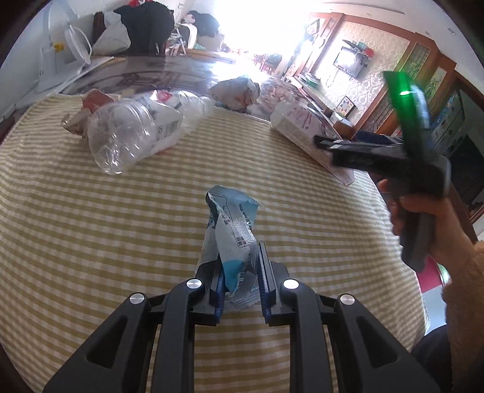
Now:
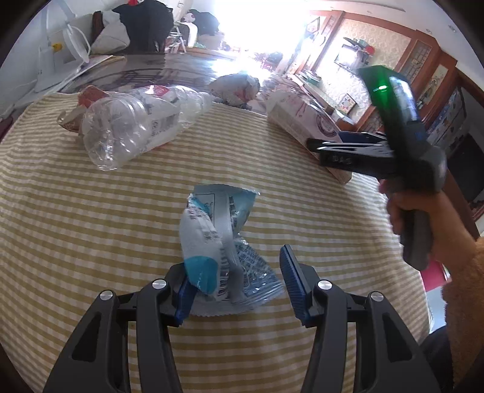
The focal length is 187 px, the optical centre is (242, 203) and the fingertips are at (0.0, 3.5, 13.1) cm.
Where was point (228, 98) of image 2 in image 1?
[229, 103]
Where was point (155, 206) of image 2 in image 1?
[160, 209]
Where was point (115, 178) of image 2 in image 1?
[119, 181]
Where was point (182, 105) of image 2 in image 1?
[185, 110]
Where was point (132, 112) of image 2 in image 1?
[137, 117]
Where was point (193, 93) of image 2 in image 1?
[195, 98]
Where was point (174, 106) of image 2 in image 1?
[177, 112]
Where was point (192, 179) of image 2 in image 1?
[195, 183]
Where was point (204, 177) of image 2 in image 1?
[207, 181]
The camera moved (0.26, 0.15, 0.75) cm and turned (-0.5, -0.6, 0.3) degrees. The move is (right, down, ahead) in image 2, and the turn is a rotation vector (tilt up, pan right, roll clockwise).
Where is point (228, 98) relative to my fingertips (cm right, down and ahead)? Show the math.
Same point in image 1: (229, 103)
Lens distortion: too large to triangulate
Depth by eye ≈ 26.4 cm
Right of the camera ≈ -2.2 cm
Down from the camera ≈ -16.8 cm
From the fingertips = (right, down, depth) - fingertips = (-2.2, -16.8, 26.4) - (0.0, 3.5, 13.1) = (-2.2, -20.3, 13.3) cm
Between the fingers? no
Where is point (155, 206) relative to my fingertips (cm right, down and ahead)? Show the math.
Same point in image 1: (160, 209)
Lens distortion: small
With the camera's turn undone = (160, 209) rotated by (0.5, 0.6, -0.3) degrees = (162, 208)
Disparity in x = 162 - 155 = 7 px, too small to triangulate
Depth by eye ≈ 13.6 cm
Right of the camera ≈ -6.8 cm
Down from the camera ≈ 0.2 cm
From the fingertips = (right, down, depth) - fingertips = (-6.8, 0.2, 13.6) - (0.0, 3.5, 13.1) = (-6.8, -3.3, 0.5) cm
Between the fingers? no
